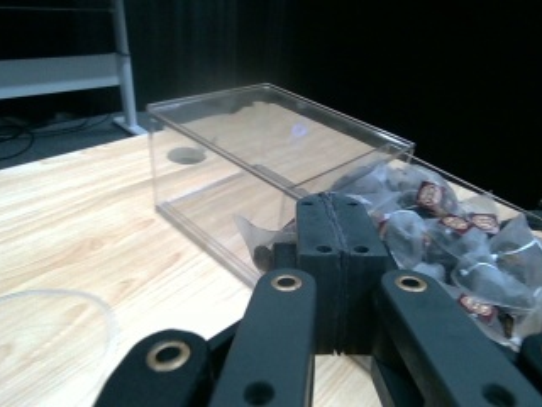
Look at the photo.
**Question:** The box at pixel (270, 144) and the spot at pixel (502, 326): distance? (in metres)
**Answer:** 0.32 m.

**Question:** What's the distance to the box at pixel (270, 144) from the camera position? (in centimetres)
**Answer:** 46 cm.

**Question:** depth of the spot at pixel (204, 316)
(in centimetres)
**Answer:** 28 cm.

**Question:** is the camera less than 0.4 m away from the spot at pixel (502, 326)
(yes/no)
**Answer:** Yes.

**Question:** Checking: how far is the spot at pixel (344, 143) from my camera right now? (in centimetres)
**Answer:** 37 cm.

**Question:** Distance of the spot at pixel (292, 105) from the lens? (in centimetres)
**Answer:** 41 cm.

